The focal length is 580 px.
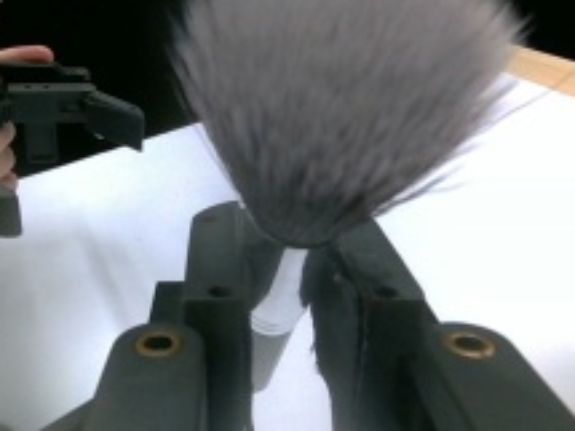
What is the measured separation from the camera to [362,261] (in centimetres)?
8.4

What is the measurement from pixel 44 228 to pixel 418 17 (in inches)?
17.11

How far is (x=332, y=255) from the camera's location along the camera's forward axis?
0.287ft

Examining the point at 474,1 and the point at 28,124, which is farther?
the point at 28,124

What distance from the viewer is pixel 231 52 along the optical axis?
2.84 inches

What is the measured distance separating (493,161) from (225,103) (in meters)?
0.393

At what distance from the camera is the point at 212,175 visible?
478mm

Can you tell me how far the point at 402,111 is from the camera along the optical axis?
7.0 cm

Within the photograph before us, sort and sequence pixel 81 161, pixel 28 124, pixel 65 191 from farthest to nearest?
pixel 81 161 → pixel 65 191 → pixel 28 124

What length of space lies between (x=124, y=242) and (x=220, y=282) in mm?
354

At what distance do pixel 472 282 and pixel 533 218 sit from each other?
0.238 feet

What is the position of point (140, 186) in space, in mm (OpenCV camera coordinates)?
(-125, -25, 482)

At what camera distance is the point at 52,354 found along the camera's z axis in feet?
1.077

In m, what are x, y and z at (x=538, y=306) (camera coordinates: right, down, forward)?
(0.127, 0.047, 0.312)

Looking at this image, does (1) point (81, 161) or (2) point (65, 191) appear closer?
(2) point (65, 191)

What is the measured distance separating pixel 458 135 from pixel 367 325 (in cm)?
2.6

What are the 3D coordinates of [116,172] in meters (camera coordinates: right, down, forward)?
(-0.154, -0.039, 0.509)

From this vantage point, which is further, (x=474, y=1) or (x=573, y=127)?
(x=573, y=127)

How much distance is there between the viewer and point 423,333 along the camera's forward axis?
74mm

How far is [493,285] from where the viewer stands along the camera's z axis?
12.97 inches

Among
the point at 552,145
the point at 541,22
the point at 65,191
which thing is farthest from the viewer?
the point at 541,22

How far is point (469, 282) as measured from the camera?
333mm
